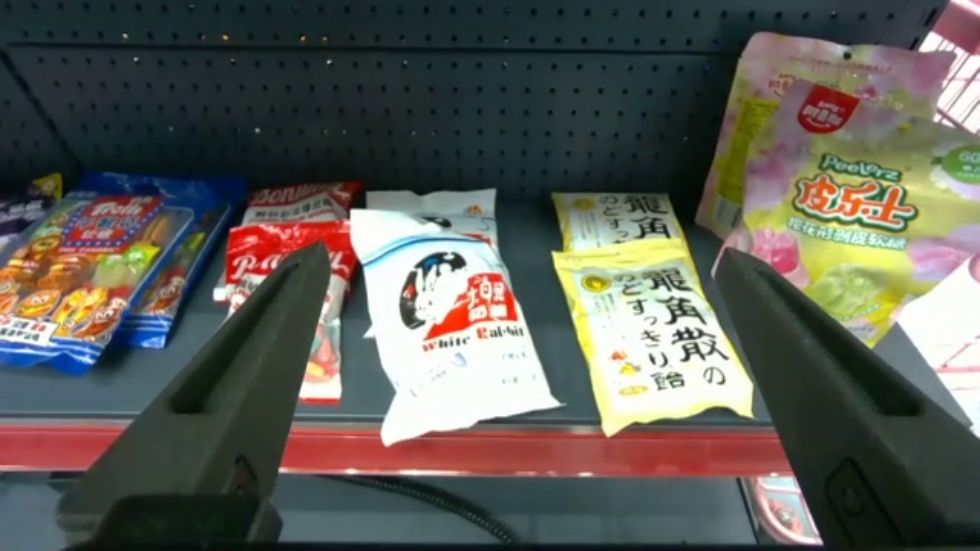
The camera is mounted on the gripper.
Q1. will need to grip the yellow lozenge bag at pixel 665,366, how wide is it
Answer in inches.
A1. Looks like 4.2 inches.

